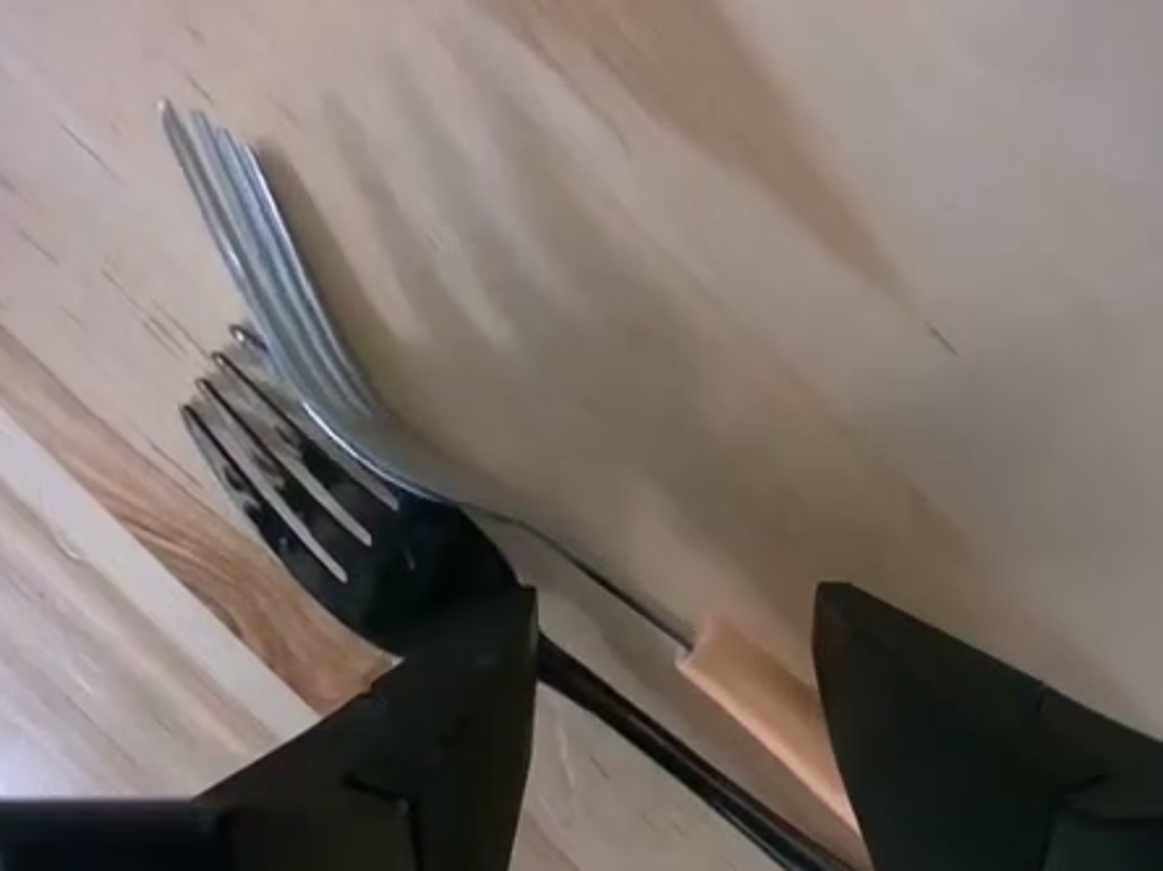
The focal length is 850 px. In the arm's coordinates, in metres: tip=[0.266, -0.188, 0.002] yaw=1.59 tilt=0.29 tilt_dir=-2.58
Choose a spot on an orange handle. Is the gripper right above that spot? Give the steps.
Orange handle: at (733, 668)
Spot straight below the gripper: (692, 595)
Offset right in the picture: about 0.007 m
Offset up in the picture: about -0.010 m
Picture right, in the arm's axes = (cos(yaw), sin(yaw)) = (cos(1.59), sin(1.59)) = (-0.019, 1.000)
Picture up, in the arm's axes = (-sin(yaw), cos(yaw)) = (-1.000, -0.019)
Move = offset right * picture right + offset up * picture up = 0.007 * (-0.019, 1.000) + (-0.010) * (-1.000, -0.019) = (0.010, 0.007) m
Goal = tip + move = (0.266, -0.188) + (0.010, 0.007) = (0.276, -0.181) m
Length of the move = sqrt(0.010^2 + 0.007^2) = 0.012 m
Lined up (within 0.02 m)? 0.012 < 0.02, so yes
